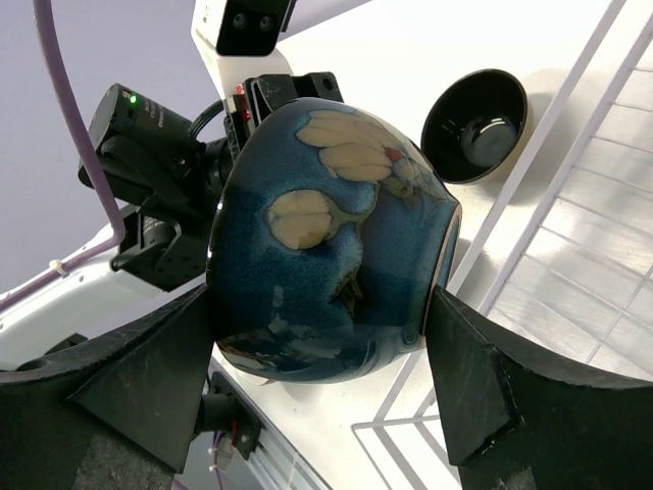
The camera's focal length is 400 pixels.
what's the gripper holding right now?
a glossy blue bowl or cup with a flower pattern
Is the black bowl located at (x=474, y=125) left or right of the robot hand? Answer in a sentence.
Aligning the TCP with the black bowl located at (x=474, y=125) requires a shift to the right.
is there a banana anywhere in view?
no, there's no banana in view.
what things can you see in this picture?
there's a blue bowl or cup with flowers on it, a smaller dark bowl or cup, a white wire rack, a robot arm and some cables on or around a white table.
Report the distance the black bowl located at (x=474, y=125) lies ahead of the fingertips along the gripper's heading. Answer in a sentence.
The along-axis distance from the fingertips to the black bowl located at (x=474, y=125) works out to 11.4 inches.
